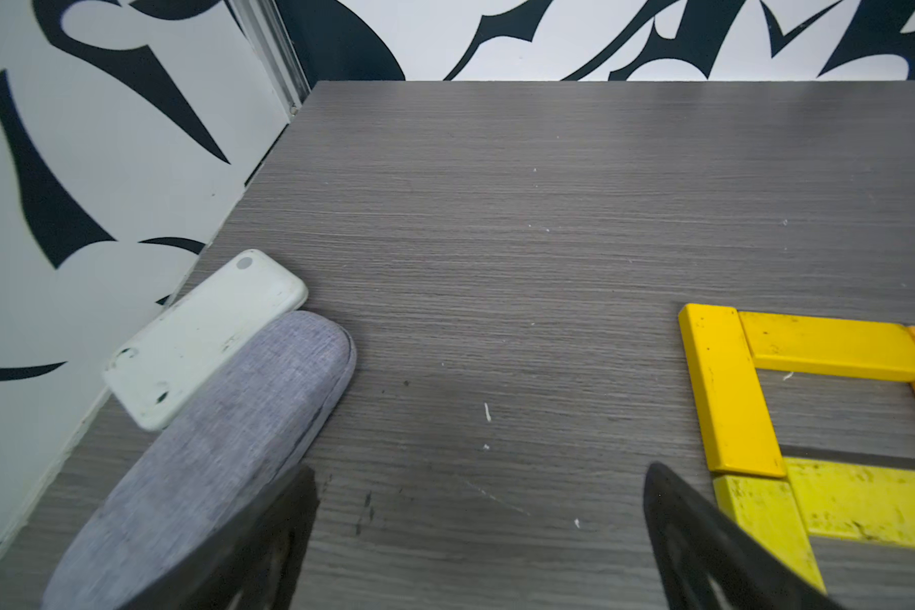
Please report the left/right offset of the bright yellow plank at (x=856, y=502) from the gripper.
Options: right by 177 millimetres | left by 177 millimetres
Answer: right by 177 millimetres
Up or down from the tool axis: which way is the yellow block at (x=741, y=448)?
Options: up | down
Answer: down
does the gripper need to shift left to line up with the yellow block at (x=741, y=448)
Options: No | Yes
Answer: No
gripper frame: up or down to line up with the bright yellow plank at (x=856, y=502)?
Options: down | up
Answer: down
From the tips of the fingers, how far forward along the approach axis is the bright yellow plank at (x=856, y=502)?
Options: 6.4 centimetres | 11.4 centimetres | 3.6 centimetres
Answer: 3.6 centimetres
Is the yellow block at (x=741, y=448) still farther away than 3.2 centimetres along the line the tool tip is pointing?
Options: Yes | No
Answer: Yes
